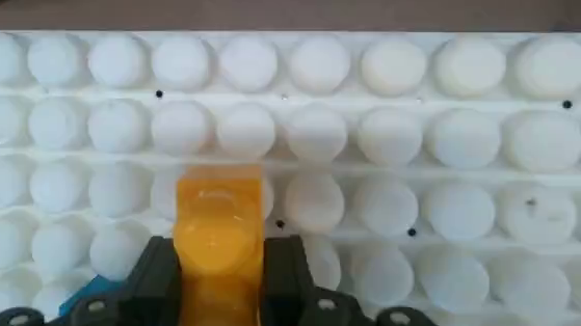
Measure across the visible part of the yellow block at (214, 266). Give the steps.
Physical size ≈ 2.5 cm
Edge pixels: (180, 266), (262, 266)
Size in pixels = 262 − 180 = 82 px
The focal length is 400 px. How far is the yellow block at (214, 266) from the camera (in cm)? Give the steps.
Depth = focal length × physical size ÷ size in pixels = 400 × 2.5 ÷ 82 = 12.2 cm
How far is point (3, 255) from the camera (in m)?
0.204
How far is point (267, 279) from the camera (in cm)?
11.4
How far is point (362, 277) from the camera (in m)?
0.179
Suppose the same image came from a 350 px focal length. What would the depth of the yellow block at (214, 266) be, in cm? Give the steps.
Depth = focal length × physical size ÷ size in pixels = 350 × 2.5 ÷ 82 = 10.7 cm
